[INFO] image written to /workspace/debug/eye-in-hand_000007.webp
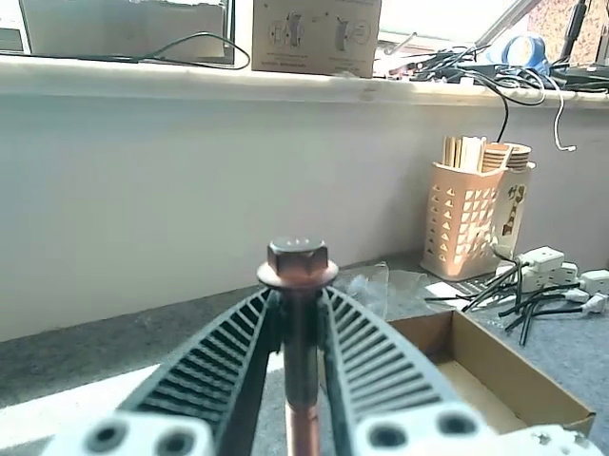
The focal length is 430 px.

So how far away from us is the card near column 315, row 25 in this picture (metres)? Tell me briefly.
Looks like 0.586m.
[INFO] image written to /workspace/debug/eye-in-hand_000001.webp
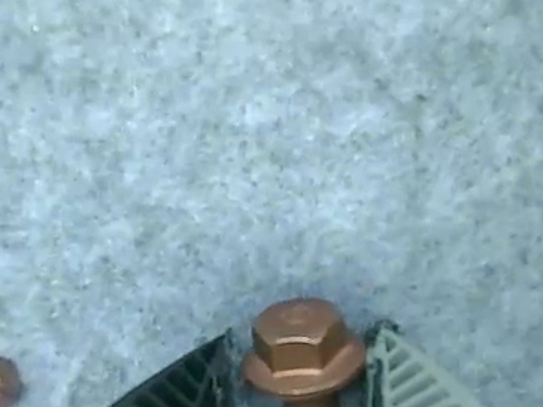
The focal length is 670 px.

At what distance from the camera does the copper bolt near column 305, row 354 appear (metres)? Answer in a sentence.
Its depth is about 0.104m.
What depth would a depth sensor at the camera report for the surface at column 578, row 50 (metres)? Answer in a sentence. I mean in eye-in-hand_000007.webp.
Its depth is about 1.179m.
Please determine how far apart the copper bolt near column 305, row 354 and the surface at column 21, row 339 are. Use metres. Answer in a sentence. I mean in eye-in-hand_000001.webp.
I get 0.047m.
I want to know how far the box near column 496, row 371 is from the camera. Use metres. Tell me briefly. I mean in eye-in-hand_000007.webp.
Somewhere near 0.390m.
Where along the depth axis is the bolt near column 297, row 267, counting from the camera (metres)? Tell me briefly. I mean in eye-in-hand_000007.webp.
About 0.109m.
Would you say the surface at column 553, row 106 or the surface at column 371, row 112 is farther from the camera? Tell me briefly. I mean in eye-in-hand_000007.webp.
The surface at column 553, row 106, by depth.
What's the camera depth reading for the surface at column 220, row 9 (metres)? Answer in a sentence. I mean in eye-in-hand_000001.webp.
The surface at column 220, row 9 sits about 0.100m away.
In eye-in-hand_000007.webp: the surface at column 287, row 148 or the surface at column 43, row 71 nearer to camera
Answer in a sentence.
The surface at column 43, row 71 is in front.
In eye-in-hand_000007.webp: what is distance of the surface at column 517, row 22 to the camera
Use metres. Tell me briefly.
Roughly 1.398m from the viewpoint.
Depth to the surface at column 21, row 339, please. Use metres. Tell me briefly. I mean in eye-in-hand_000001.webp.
Approximately 0.109m.
